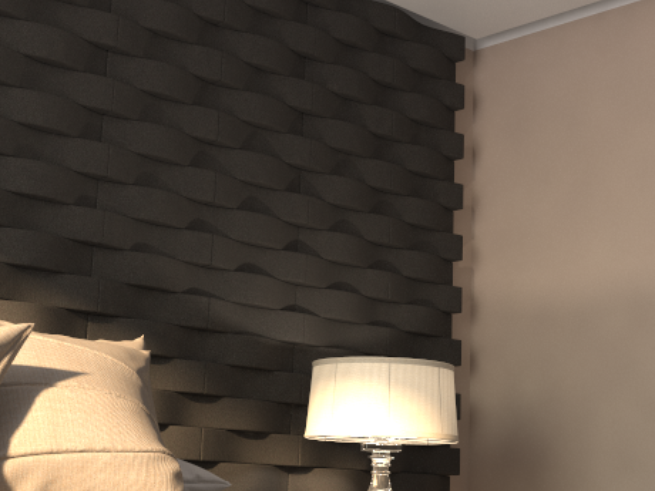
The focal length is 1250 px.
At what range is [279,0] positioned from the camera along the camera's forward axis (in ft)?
13.8

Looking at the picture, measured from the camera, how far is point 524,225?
474 cm

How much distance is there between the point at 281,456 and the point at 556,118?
1687 mm

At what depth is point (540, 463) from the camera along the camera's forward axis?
451cm

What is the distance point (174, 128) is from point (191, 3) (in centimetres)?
42

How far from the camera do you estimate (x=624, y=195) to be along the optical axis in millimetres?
4428

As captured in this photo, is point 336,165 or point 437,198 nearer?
point 336,165

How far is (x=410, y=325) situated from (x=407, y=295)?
11cm

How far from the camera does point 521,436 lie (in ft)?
15.1

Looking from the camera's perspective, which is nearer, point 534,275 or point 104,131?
point 104,131

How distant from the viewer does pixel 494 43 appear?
5.00 meters

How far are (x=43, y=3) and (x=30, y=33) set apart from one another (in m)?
0.12

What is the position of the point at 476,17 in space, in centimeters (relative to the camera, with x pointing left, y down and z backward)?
(-56, -86, -473)

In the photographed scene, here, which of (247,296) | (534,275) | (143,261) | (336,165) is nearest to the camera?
(143,261)

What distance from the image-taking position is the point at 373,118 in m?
4.50

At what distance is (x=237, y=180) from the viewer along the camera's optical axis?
4.02 meters

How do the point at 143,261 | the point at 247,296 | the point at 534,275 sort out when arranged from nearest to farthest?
the point at 143,261, the point at 247,296, the point at 534,275

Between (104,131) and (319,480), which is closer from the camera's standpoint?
(104,131)

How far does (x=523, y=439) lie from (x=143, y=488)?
98.6 inches

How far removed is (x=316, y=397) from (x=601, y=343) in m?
1.22

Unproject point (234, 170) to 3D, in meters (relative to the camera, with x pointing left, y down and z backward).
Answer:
(0.30, -0.24, -4.02)

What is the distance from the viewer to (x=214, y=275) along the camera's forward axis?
12.9 ft

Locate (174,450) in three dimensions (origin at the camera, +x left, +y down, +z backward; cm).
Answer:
(45, 61, -372)
